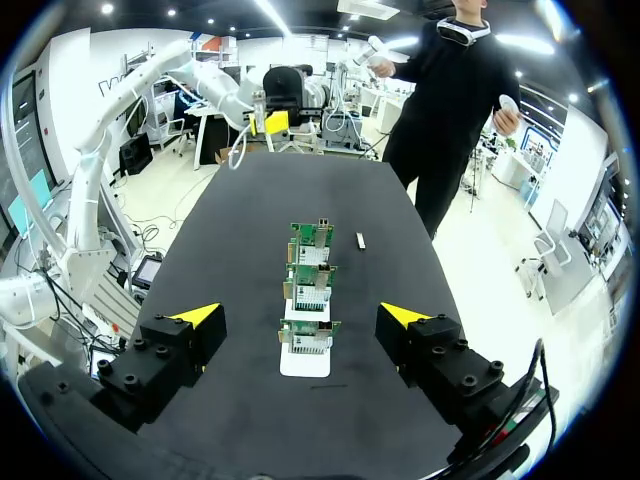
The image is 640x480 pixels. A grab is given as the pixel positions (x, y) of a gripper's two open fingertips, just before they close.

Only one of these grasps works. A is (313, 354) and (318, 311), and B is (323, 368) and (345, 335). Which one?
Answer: A

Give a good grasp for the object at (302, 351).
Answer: [[274, 329], [343, 330]]

